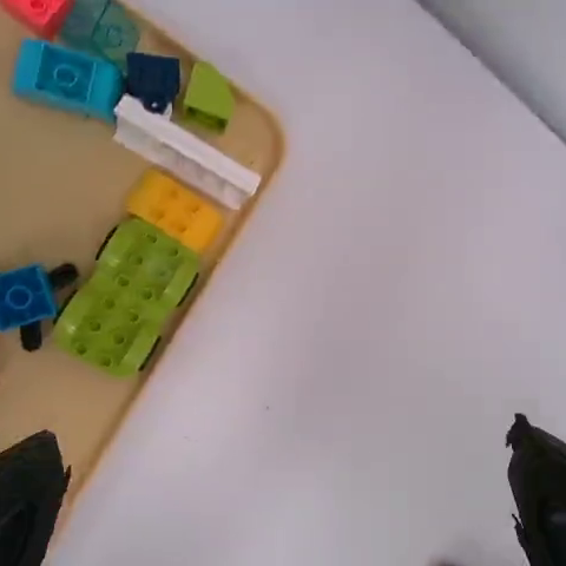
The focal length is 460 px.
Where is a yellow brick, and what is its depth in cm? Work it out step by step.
Pixel: (173, 209)
Endpoints: (135, 187), (219, 235)
Size in pixels = √((219 - 135)² + (235 - 187)²) = 97 px
Physical size ≈ 6.4 cm
Distance from the camera = focal length × physical size / size in pixels = 460 × 6.4 / 97 = 30.4 cm
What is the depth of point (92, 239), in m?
0.30
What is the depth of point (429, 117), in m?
0.39
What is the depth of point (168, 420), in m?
0.32
